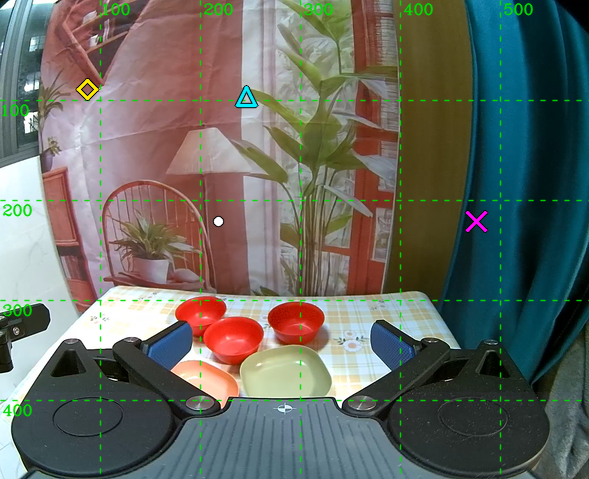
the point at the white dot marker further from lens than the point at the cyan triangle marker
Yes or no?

yes

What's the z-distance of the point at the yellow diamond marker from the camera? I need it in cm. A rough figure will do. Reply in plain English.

The z-distance from the camera to the point at the yellow diamond marker is 61 cm.

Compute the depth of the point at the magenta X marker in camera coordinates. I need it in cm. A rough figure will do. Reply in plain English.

The distance between the lens and the point at the magenta X marker is 58 cm.

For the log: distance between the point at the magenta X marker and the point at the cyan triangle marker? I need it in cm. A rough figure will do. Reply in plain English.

The point at the cyan triangle marker lies at a distance from the point at the magenta X marker of about 68 cm.

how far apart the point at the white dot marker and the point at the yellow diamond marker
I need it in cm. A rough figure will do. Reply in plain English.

A straight line from the point at the white dot marker to the point at the yellow diamond marker would be 67 cm long.

